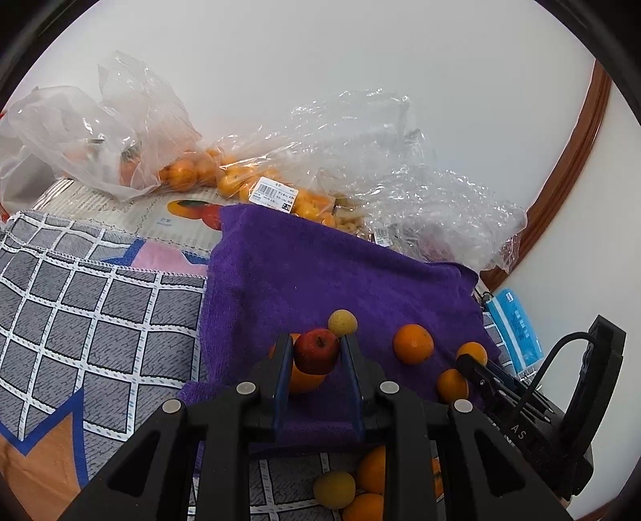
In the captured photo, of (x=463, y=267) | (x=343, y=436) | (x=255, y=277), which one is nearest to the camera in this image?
(x=343, y=436)

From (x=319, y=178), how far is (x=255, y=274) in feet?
0.565

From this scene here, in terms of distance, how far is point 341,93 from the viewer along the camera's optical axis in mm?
235

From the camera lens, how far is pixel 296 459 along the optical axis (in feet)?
0.407

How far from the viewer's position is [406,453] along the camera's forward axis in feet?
0.158

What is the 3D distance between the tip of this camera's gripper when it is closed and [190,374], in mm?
83

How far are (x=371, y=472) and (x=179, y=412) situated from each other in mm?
125

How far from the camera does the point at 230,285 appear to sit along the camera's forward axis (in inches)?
5.97

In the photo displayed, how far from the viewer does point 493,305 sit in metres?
0.376

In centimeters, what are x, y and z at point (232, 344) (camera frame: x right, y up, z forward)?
(-4.7, -3.7, 12.9)

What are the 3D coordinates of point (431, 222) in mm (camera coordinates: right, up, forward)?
(163, 79, 316)

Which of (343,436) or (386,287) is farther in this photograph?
(386,287)

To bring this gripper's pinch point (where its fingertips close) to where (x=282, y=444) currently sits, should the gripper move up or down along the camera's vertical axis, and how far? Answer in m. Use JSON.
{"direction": "down", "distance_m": 0.051}

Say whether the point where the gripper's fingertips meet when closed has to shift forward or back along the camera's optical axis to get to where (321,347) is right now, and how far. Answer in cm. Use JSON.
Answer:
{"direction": "back", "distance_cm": 2.1}

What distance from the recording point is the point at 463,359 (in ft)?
0.606

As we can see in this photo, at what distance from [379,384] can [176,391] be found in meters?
0.117

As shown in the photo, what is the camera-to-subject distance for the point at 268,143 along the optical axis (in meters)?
0.274

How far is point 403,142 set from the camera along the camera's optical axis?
0.337 metres

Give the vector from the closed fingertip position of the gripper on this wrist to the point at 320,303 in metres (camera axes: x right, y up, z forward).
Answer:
(0.004, 0.011, 0.098)

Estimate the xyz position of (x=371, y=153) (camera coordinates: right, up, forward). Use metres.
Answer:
(0.079, 0.177, 0.312)

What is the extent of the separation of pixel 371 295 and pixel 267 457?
0.657ft

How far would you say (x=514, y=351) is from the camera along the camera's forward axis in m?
0.315

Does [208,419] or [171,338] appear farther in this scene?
[171,338]

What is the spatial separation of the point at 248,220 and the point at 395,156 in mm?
246

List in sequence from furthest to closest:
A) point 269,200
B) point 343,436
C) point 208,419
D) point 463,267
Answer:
point 463,267 → point 269,200 → point 343,436 → point 208,419

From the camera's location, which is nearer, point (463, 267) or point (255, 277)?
point (255, 277)

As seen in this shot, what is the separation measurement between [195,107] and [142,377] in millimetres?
349
